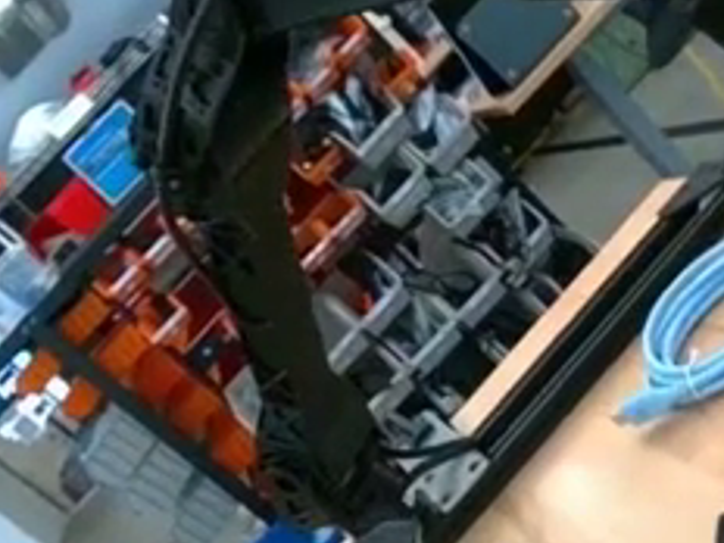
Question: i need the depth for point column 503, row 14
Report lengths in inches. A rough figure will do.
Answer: 98 inches or so.

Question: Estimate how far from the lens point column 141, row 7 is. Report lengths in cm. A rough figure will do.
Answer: 512 centimeters or so.

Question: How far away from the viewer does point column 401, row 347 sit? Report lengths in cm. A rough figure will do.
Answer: Estimated at 240 centimeters.

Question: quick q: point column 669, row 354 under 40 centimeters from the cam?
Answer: no

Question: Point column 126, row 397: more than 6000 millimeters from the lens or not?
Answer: no

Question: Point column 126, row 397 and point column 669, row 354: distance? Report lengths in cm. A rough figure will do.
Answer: ~226 centimeters

